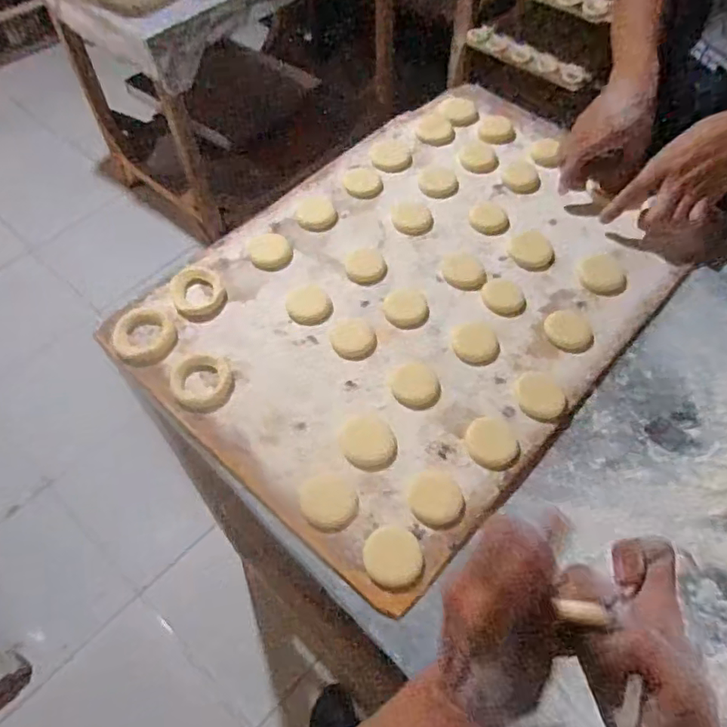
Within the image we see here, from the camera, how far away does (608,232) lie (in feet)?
2.254

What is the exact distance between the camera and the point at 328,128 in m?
2.093

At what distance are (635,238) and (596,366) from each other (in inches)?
7.59

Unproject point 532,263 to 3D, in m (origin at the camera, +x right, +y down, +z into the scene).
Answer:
(0.194, -0.114, 0.661)

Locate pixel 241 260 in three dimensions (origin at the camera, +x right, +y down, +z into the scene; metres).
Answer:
(-0.140, -0.119, 0.661)

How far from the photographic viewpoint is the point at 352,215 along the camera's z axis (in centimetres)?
70.4

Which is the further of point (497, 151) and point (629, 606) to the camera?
point (497, 151)

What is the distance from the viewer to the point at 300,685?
126.8 cm

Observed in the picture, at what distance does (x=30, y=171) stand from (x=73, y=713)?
1.649 m

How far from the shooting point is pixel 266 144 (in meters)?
2.014

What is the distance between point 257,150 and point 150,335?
1572mm

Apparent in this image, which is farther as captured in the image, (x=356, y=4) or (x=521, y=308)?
(x=356, y=4)

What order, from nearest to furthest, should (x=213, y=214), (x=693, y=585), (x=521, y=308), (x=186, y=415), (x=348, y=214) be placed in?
(x=693, y=585), (x=186, y=415), (x=521, y=308), (x=348, y=214), (x=213, y=214)

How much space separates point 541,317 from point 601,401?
108mm

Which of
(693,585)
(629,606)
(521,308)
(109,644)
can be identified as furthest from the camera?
(109,644)

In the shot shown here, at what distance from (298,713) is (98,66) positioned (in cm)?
192.6

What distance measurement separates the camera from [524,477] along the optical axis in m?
0.525

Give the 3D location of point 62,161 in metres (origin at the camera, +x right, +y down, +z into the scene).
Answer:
(-1.050, -0.702, 2.013)

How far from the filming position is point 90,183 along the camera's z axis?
2069 millimetres

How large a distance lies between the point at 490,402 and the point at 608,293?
19.9cm

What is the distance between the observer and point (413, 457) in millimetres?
528

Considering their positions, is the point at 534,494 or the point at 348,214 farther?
the point at 348,214

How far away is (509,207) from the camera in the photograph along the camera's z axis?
0.713 m
